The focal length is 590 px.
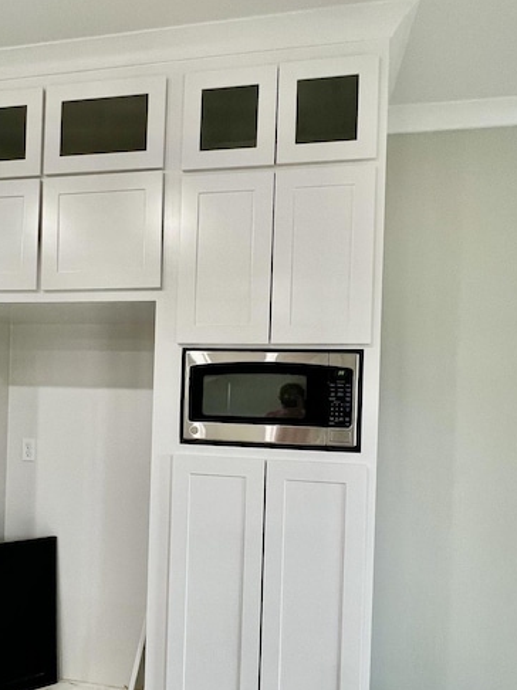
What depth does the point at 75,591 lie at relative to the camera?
8.85 ft

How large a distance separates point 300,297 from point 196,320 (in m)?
0.36

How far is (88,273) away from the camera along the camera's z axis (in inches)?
83.8

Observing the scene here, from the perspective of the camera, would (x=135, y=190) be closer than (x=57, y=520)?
Yes

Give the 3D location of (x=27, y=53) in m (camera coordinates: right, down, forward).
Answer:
(-0.86, -1.07, 2.20)

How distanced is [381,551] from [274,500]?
35.4 inches

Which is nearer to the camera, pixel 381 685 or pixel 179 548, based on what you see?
pixel 179 548

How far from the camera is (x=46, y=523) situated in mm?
2743

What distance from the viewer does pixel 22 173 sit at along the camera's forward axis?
2209 millimetres

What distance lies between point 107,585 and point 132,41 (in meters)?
2.31

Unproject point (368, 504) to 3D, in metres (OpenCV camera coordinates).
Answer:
(0.36, 0.53, 1.95)

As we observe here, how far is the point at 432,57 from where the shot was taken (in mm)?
2377

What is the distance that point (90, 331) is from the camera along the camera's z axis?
277 centimetres

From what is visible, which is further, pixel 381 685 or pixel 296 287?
pixel 381 685

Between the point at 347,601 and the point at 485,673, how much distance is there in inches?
42.5

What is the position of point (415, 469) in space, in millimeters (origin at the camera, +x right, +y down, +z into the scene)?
(674, 554, 2633)

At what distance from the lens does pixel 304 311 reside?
2.02 metres

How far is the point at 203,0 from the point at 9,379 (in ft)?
6.02

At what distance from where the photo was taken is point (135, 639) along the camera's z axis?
2653mm

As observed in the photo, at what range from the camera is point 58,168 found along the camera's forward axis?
7.17 feet

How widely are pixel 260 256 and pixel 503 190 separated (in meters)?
1.26
